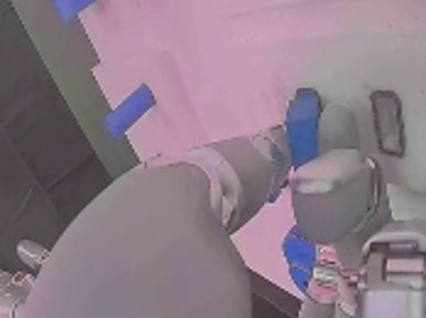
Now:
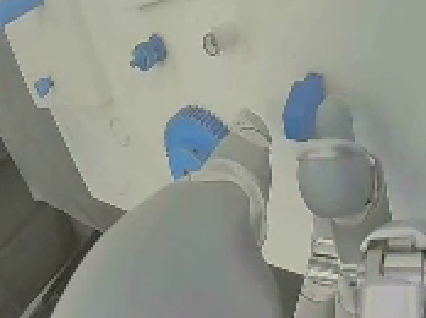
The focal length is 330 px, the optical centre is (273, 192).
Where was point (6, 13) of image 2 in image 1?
[122, 121]
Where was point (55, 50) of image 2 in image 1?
[167, 138]
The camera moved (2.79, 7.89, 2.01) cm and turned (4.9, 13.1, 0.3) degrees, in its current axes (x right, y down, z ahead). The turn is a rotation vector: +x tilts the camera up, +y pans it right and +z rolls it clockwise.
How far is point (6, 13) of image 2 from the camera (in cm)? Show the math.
Same point in image 1: (122, 121)
Lens distortion: too large to triangulate
Depth: about 17.2 cm
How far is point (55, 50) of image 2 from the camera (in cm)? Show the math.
Same point in image 1: (167, 138)
Lens distortion: too large to triangulate
Depth: about 22.4 cm
